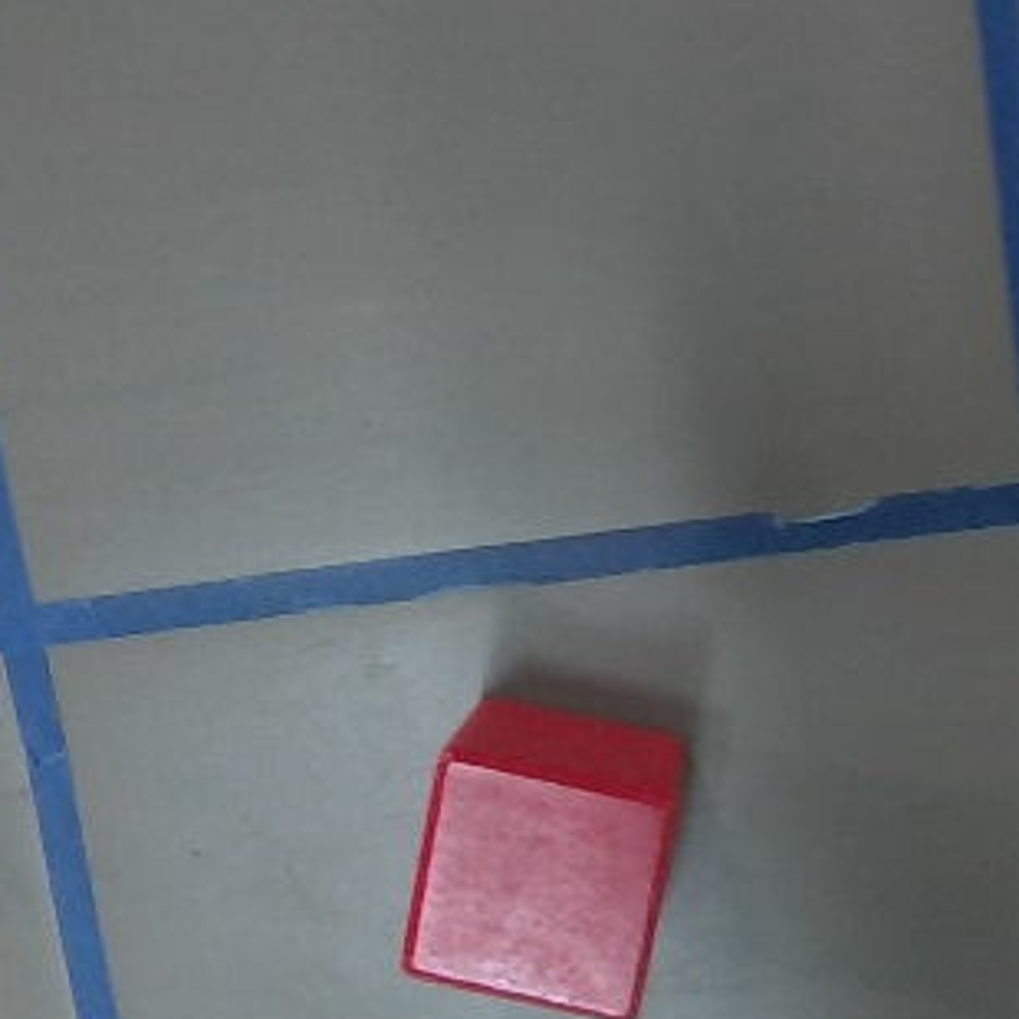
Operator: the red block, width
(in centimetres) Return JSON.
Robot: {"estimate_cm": 4.6}
